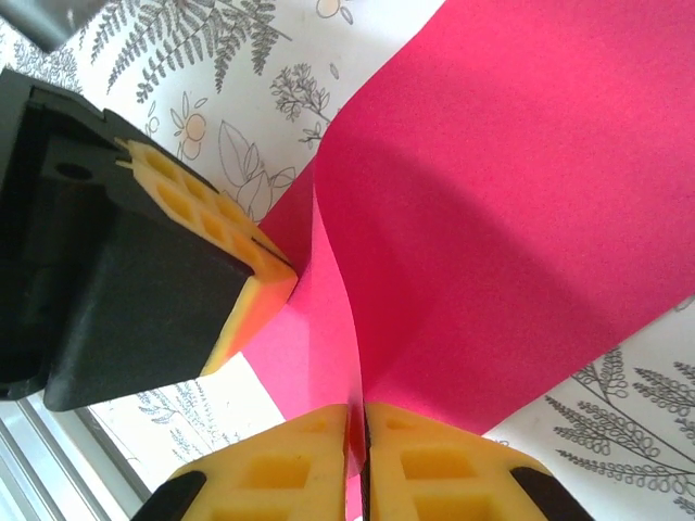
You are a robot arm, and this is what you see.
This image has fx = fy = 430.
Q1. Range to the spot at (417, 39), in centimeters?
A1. Looks like 12.1 cm.

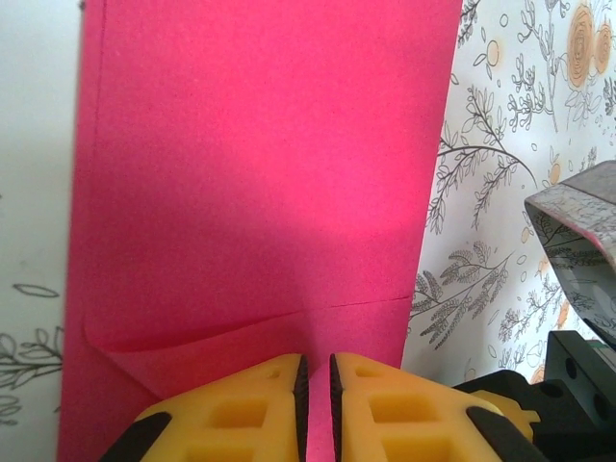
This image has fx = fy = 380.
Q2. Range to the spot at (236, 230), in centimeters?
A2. Looks like 7.8 cm.

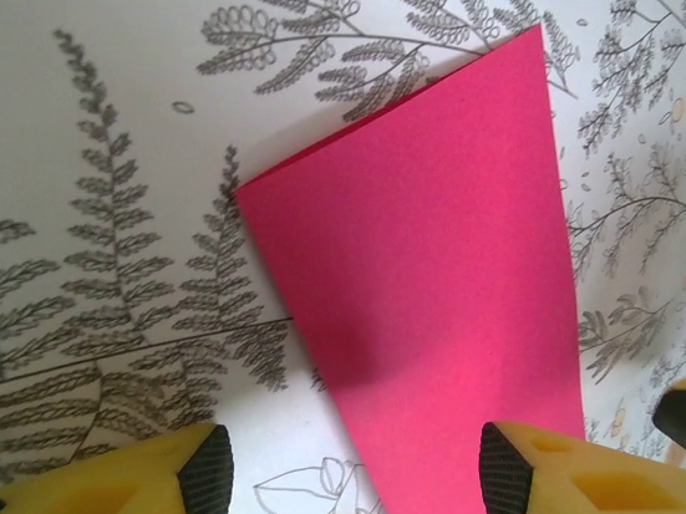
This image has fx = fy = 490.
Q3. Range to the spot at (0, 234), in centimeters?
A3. Looks like 6.7 cm.

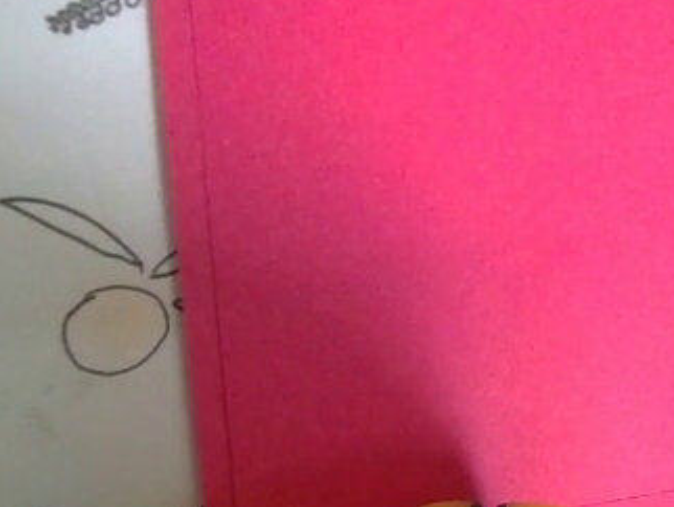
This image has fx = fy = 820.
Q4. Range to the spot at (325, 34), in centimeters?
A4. Looks like 7.7 cm.

